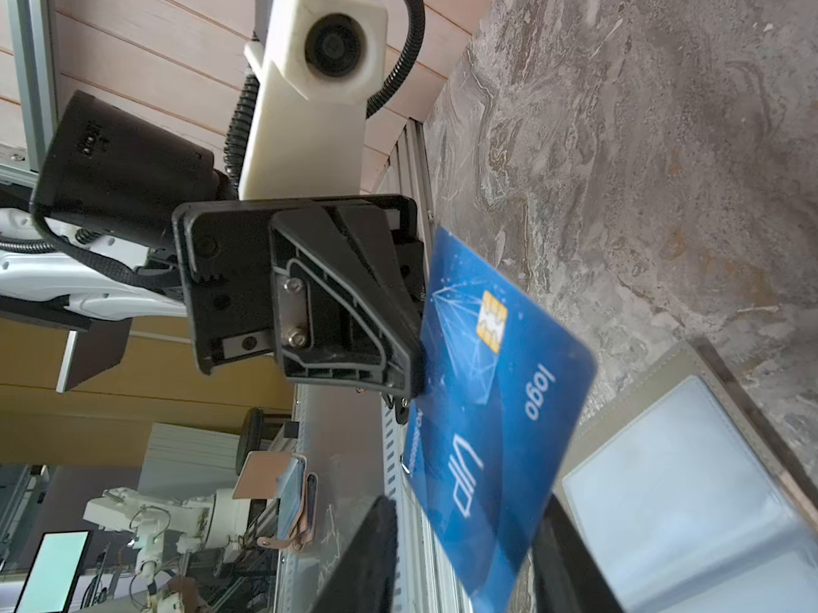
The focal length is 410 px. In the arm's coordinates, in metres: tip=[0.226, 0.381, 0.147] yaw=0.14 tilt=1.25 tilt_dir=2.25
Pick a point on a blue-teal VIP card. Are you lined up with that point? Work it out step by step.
Blue-teal VIP card: at (510, 371)
Spot straight below the gripper: (490, 516)
Offset right in the picture ≈ 0.025 m
Offset up in the picture ≈ 0.026 m
Picture right, in the arm's axes = (cos(yaw), sin(yaw)) = (cos(0.14), sin(0.14)) = (0.990, 0.140)
Picture up, in the arm's axes = (-sin(yaw), cos(yaw)) = (-0.140, 0.990)
Move = offset right × picture right + offset up × picture up = 0.025 × (0.990, 0.140) + 0.026 × (-0.140, 0.990) = (0.021, 0.029) m
Target = tip + move = (0.226, 0.381) + (0.021, 0.029) = (0.247, 0.410) m
Distance to move = √(0.021² + 0.029²) = 0.036 m
Lined up (within 0.02 m)? 0.036 ≥ 0.02, so no
